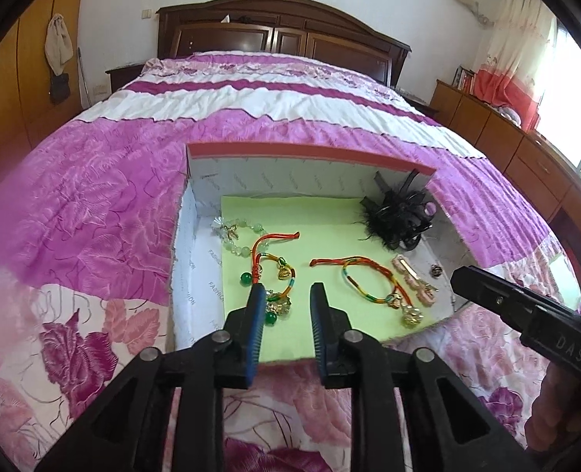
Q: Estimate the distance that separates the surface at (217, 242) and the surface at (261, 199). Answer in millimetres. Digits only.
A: 62
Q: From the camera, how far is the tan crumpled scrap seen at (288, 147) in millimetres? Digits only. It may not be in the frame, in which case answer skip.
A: skip
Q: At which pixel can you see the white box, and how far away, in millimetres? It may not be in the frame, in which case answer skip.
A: (274, 176), 222 mm
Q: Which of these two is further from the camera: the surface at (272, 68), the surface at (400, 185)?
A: surface at (272, 68)
